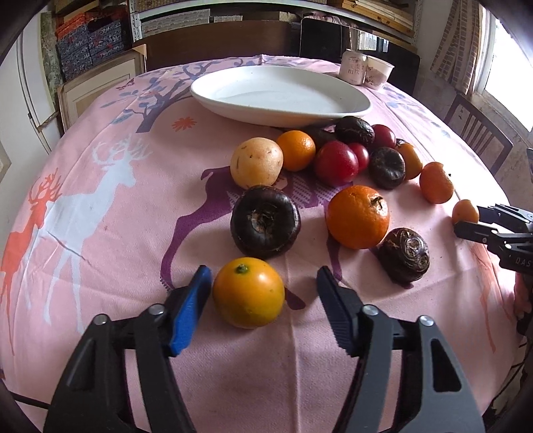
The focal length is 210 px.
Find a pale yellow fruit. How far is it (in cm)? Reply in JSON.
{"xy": [256, 163], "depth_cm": 14.0}
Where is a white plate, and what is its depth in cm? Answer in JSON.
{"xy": [282, 97], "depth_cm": 27.3}
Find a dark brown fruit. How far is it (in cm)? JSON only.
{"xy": [404, 253], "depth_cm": 11.3}
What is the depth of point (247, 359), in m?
0.092
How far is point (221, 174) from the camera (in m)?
0.173
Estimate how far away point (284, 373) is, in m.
0.088
